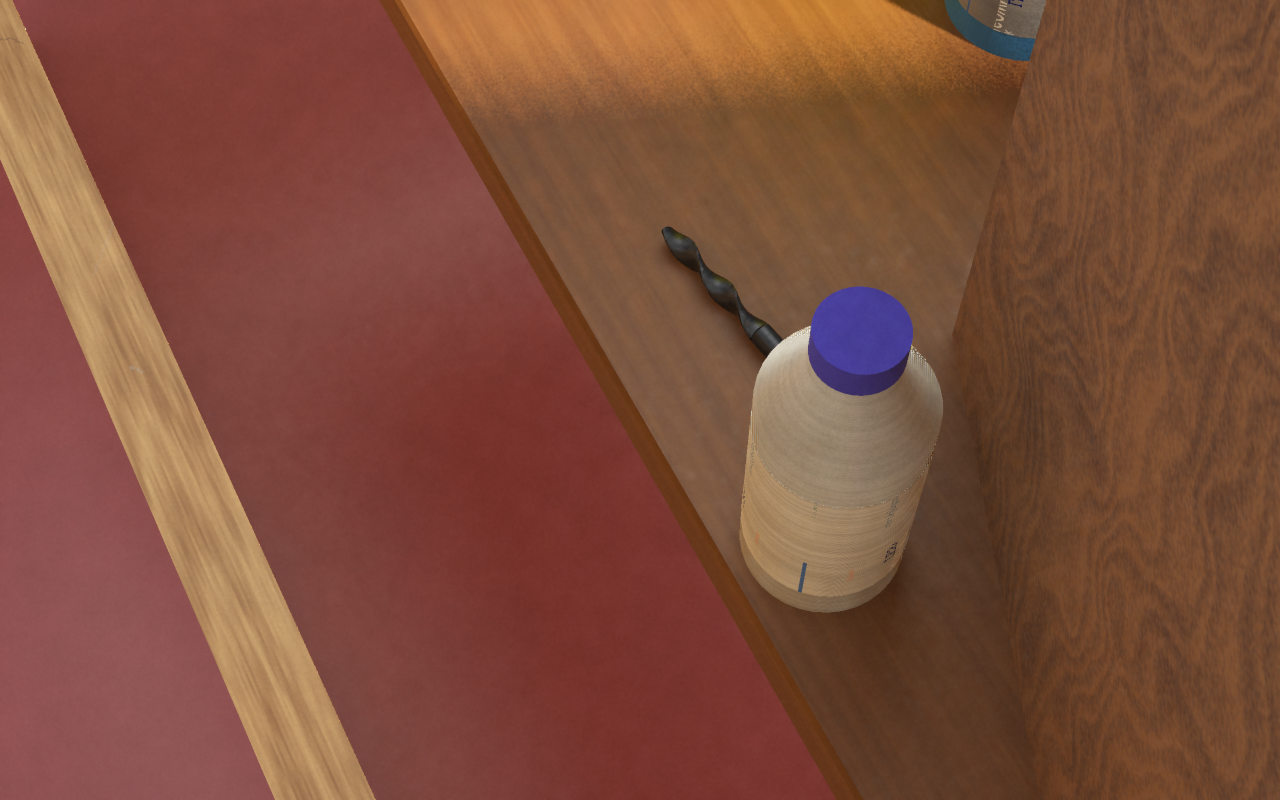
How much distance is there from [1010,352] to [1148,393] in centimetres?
14.9

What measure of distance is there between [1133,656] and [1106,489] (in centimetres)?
4.7

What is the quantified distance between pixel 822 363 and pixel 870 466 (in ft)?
0.139

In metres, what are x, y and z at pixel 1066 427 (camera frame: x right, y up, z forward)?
(0.128, -0.008, 0.568)

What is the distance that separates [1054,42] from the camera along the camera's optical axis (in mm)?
548

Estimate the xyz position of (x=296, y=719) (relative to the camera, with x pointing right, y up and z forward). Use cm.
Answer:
(-7.8, -7.3, 43.1)

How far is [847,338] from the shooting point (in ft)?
1.817

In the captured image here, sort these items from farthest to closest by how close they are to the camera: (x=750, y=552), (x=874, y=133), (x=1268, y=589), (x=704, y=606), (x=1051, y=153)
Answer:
(x=704, y=606)
(x=874, y=133)
(x=750, y=552)
(x=1051, y=153)
(x=1268, y=589)

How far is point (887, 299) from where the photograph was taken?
56.0 centimetres

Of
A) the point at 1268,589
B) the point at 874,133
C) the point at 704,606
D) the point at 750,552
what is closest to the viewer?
the point at 1268,589

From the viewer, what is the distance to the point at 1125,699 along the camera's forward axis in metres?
0.528

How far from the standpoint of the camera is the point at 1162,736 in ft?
1.626

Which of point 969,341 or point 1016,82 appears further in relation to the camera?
point 1016,82

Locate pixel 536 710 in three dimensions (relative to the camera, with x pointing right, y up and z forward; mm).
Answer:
(-88, -264, 1604)

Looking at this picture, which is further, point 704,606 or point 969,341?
point 704,606

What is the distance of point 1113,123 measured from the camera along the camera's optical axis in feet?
1.629

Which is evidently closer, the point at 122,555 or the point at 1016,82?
the point at 1016,82

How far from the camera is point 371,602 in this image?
65.01 inches

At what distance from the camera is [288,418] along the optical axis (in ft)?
5.698

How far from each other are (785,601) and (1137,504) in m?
0.194

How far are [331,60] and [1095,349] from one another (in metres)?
1.506

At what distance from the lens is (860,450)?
0.574m

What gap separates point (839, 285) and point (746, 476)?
129 mm
